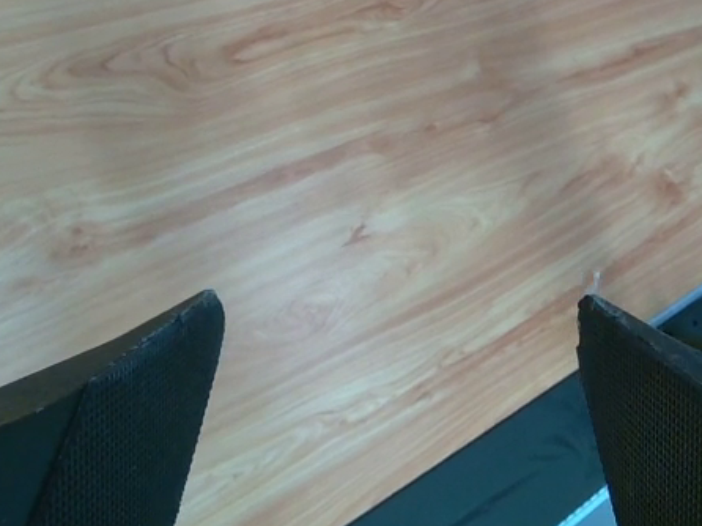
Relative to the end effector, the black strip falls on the right.
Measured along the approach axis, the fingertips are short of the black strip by 2.4 inches.
